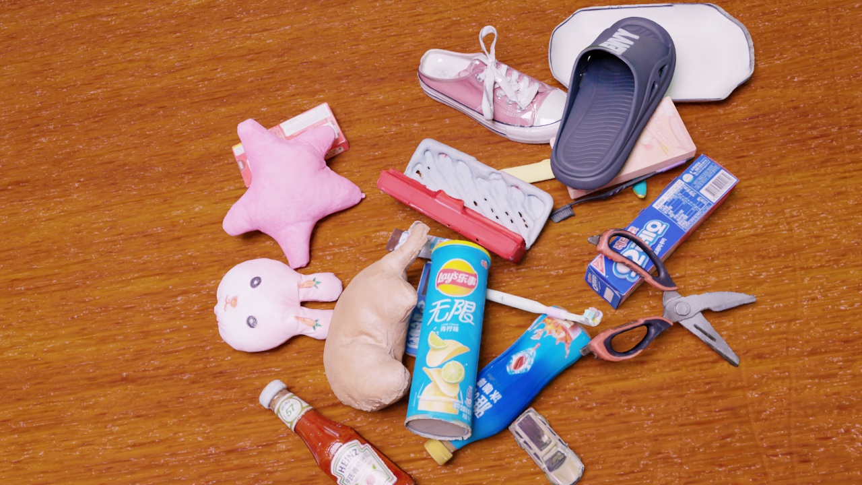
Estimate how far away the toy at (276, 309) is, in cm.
77.6
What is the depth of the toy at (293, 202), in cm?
81.4
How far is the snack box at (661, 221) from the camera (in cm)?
73.9
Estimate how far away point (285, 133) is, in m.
0.864
